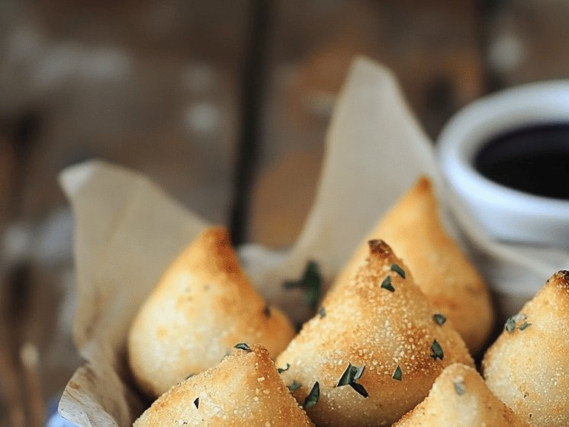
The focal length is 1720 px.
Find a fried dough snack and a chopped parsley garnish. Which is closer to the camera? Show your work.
Fried dough snack: at (368, 351), depth ≈ 43.9 cm
Chopped parsley garnish: at (308, 284), depth ≈ 51.7 cm
Comparison: 43.9 < 51.7
Closer to the camera: fried dough snack
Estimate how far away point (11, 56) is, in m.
0.80
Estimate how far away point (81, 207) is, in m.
0.51
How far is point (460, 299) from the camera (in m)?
0.49
